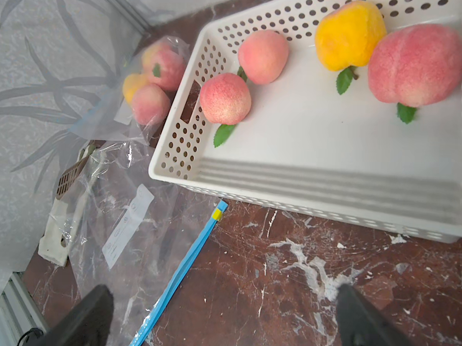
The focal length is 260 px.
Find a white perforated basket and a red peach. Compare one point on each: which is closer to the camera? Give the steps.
White perforated basket: at (323, 155), depth ≈ 31.1 cm
Red peach: at (223, 93), depth ≈ 35.8 cm
Depths: 31.1 < 35.8
Closer to the camera: white perforated basket
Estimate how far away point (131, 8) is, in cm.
77.2
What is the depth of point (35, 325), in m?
0.504
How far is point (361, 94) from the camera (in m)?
0.315
